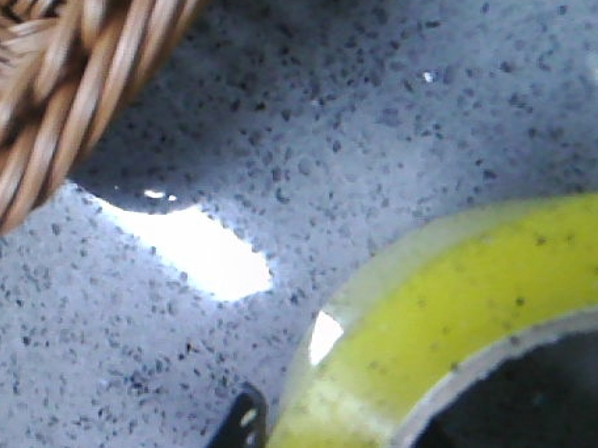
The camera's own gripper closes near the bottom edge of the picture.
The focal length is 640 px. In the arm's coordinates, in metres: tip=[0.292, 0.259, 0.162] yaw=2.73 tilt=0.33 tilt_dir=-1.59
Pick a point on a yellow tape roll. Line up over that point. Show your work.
Yellow tape roll: pixel (489, 274)
Going straight down, the gripper lands at: (310, 438)
Error right in the image ≈ 0.029 m
Error up in the image ≈ 0.031 m
Image right, in the arm's axes = (cos(yaw), sin(yaw)) = (cos(2.73), sin(2.73)) = (-0.916, 0.400)
Image up, in the arm's axes = (-sin(yaw), cos(yaw)) = (-0.400, -0.916)
Move = error right · image right + error up · image up = 0.029 · (-0.916, 0.400) + 0.031 · (-0.400, -0.916) = (-0.039, -0.017) m
New position = tip + move = (0.292, 0.259) + (-0.039, -0.017) = (0.253, 0.242) m
Length of the move = √((-0.039)² + (-0.017)²) = 0.043 m
Lined up already (within 0.02 m)? 0.043 ≥ 0.02, so no
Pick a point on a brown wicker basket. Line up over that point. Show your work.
Brown wicker basket: pixel (29, 110)
Going straight down, the gripper lands at: (310, 438)
Error right in the image ≈ -0.036 m
Error up in the image ≈ 0.056 m
Image right, in the arm's axes = (cos(yaw), sin(yaw)) = (cos(2.73), sin(2.73)) = (-0.916, 0.400)
Image up, in the arm's axes = (-sin(yaw), cos(yaw)) = (-0.400, -0.916)
Move = error right · image right + error up · image up = -0.036 · (-0.916, 0.400) + 0.056 · (-0.400, -0.916) = (0.011, -0.066) m
New position = tip + move = (0.292, 0.259) + (0.011, -0.066) = (0.303, 0.193) m
Length of the move = √(0.011² + (-0.066)²) = 0.067 m
Lined up already (within 0.02 m)? 0.067 ≥ 0.02, so no
